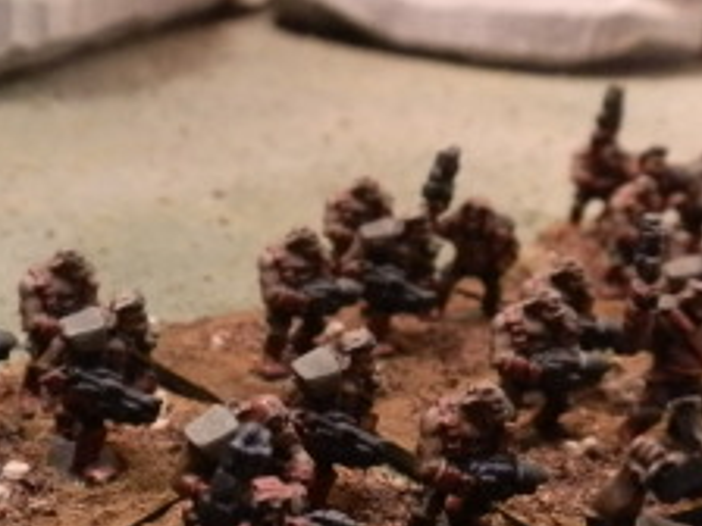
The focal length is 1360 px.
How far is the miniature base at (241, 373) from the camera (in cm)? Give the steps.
Edges: (157, 362), (492, 378)
True size: about 4.1 cm
Apparent size = sqrt((492 - 157)^2 + (378 - 362)^2) = 335 px
Depth = focal length * true size / apparent size = 1360 * 4.1 / 335 = 16.6 cm
